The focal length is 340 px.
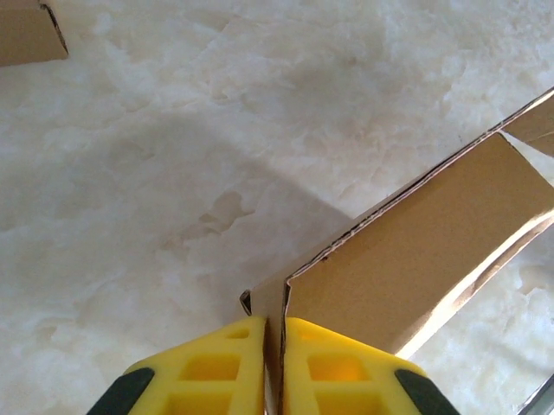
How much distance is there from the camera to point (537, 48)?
1.472ft

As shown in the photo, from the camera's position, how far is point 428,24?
1.343ft

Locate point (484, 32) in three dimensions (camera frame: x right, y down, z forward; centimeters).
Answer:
(27.3, -22.8, 43.1)

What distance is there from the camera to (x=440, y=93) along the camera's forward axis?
380 millimetres

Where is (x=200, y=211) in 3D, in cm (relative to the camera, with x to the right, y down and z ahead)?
(-5.7, 0.1, 27.5)

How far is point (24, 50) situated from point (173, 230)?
18.3 centimetres

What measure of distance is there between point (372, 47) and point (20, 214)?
0.370 meters

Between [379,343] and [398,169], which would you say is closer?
[379,343]

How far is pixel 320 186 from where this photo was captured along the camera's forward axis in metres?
0.308

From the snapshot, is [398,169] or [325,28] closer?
[398,169]

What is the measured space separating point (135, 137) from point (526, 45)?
0.504m

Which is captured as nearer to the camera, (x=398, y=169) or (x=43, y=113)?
(x=43, y=113)

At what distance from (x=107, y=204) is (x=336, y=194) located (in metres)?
0.191

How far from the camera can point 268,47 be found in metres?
0.340

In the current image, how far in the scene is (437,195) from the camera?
0.458 feet

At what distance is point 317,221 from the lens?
297mm

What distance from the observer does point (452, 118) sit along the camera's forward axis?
14.70 inches

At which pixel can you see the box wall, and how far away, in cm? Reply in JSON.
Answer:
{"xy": [416, 250], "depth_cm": 13.0}
